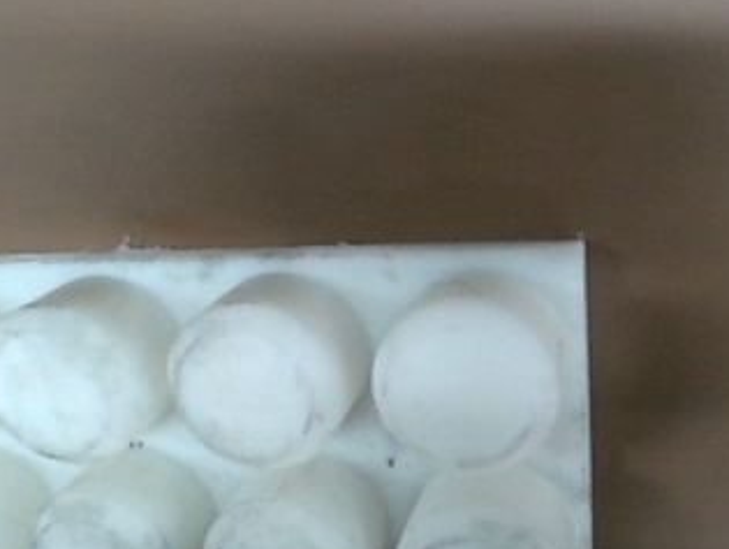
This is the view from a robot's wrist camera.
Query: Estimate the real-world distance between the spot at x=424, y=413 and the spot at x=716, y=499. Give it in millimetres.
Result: 59 mm
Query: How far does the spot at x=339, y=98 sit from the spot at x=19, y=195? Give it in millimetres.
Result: 61 mm
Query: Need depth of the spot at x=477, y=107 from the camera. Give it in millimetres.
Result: 142 mm
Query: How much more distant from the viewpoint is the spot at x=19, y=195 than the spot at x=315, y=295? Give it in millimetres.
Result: 26 mm
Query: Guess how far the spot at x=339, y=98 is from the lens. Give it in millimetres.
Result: 147 mm
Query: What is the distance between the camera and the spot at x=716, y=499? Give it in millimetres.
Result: 149 mm
